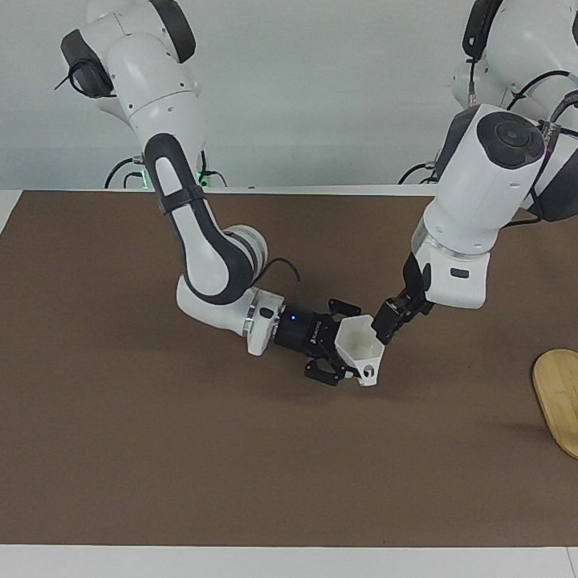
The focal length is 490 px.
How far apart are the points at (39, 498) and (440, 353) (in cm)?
75.6
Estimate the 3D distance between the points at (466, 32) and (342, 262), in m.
0.509
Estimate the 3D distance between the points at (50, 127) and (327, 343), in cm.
152.1
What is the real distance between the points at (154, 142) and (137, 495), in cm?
56.9
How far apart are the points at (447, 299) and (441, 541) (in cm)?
46.5
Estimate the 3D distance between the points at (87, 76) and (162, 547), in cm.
74.8
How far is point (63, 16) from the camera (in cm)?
144.5
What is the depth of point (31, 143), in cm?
182.9
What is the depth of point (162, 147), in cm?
69.6
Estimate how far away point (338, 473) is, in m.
0.849
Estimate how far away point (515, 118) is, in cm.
48.2
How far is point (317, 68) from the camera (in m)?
1.626
